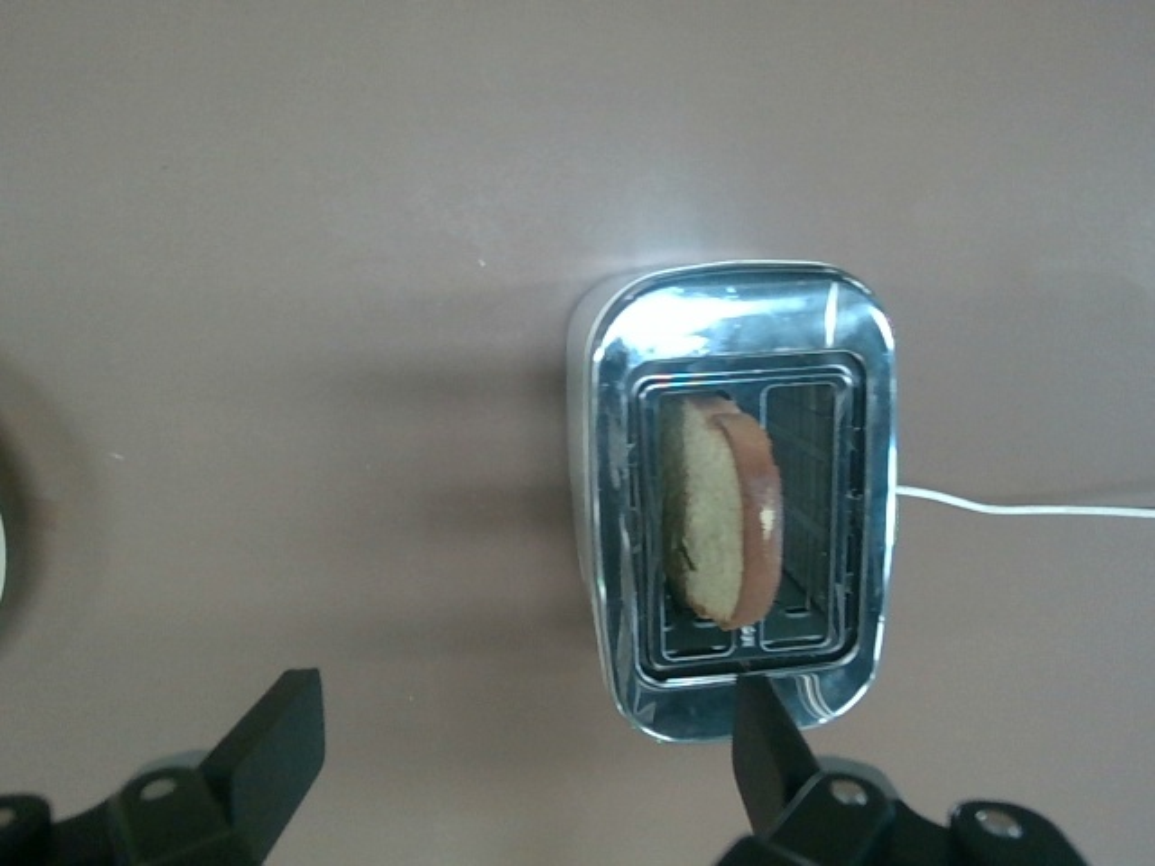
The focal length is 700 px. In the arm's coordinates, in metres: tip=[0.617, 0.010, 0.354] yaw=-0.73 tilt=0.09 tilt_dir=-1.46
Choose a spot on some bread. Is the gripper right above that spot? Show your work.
Bread: pixel (719, 473)
Going straight down, the gripper lands at: (528, 431)
Gap right in the picture ≈ 0.084 m
Gap up in the picture ≈ 0.016 m (measured parallel to the ground, though from here the point appears below the landing spot)
Picture right, in the arm's axes = (cos(yaw), sin(yaw)) = (cos(-0.73), sin(-0.73)) = (0.745, -0.667)
Picture up, in the arm's axes = (-sin(yaw), cos(yaw)) = (0.667, 0.745)
Move = gap right * picture right + gap up * picture up = 0.084 * (0.745, -0.667) + 0.016 * (0.667, 0.745) = (0.073, -0.044) m
New position = tip + move = (0.617, 0.010) + (0.073, -0.044) = (0.690, -0.034) m
Distance to move = sqrt(0.073^2 + (-0.044)^2) = 0.085 m
Lined up (within 0.02 m)? 0.085 >= 0.02, so no
